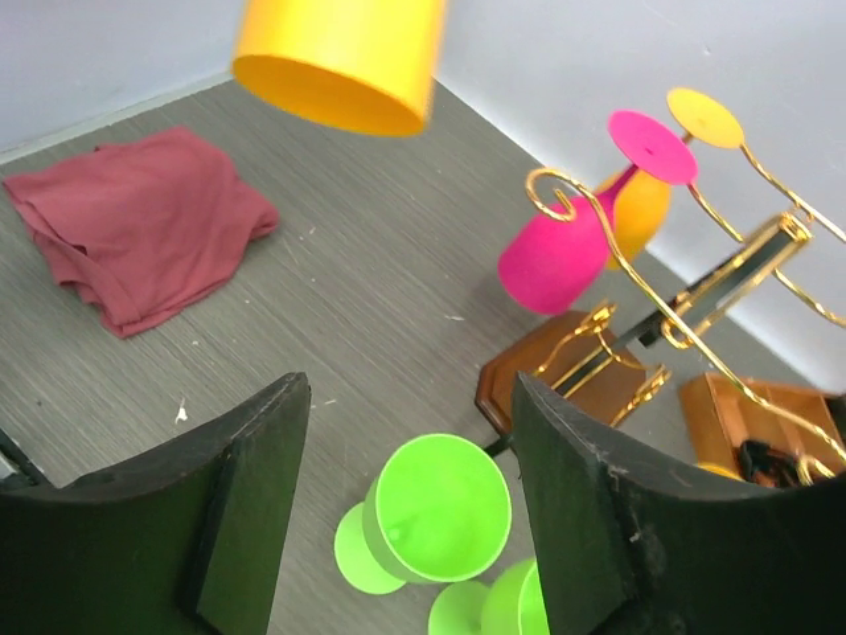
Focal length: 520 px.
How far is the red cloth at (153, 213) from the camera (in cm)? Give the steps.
Actual size ≈ 19.7 cm
Edges: (50, 269), (234, 170)
Size in the image = √((234 − 50)² + (269 − 170)²) = 209 px
Depth = focal length × actual size ÷ size in the image = 520 × 19.7 ÷ 209 = 49.0 cm
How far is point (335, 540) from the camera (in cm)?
42.5
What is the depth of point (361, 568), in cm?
41.8
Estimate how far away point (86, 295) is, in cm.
44.7
